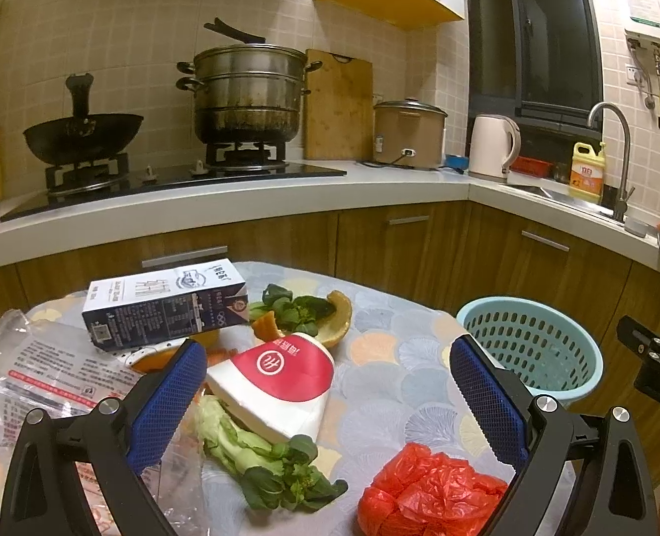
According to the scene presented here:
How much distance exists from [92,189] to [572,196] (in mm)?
1471

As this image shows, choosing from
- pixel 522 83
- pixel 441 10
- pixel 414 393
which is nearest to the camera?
pixel 414 393

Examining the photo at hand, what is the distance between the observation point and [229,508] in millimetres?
137

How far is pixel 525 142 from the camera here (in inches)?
43.38

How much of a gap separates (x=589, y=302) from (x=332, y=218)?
65.9cm

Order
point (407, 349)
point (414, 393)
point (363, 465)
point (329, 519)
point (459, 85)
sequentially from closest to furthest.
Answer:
point (329, 519), point (363, 465), point (414, 393), point (407, 349), point (459, 85)

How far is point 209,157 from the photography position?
0.691 meters

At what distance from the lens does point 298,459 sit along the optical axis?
0.148 metres

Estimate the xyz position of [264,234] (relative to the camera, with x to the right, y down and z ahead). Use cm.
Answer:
(-11.3, -5.7, 51.6)

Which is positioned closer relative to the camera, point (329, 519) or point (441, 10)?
point (329, 519)

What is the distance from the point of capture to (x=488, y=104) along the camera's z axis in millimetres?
1204

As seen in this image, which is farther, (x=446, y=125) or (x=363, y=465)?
(x=446, y=125)

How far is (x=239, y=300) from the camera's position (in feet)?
0.761

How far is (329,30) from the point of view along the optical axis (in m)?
0.943

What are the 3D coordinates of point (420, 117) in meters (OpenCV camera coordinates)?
(0.300, -0.496, 0.896)

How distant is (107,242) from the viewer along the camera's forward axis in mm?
362

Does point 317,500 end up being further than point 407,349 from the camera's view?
No

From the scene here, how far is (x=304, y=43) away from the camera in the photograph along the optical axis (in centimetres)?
92.2

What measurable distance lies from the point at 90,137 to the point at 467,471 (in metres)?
0.712

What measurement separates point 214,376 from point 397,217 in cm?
57.7

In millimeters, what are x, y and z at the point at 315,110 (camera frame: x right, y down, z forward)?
(-54, -587, 1032)

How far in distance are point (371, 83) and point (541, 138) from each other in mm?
796

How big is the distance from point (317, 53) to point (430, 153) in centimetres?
57.4
